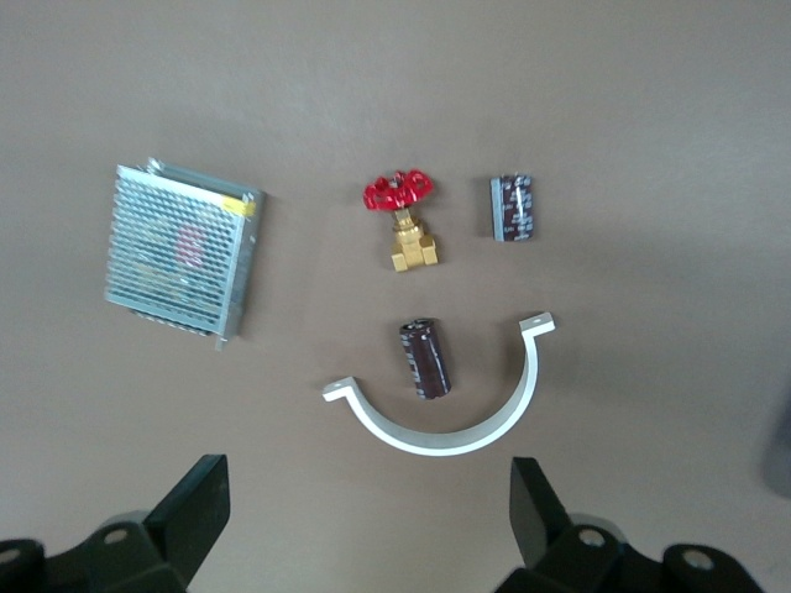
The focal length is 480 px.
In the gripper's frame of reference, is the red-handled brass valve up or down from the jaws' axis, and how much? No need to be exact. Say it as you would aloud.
Up: twelve centimetres
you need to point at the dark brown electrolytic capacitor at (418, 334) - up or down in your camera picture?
Up
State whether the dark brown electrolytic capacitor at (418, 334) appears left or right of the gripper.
Right
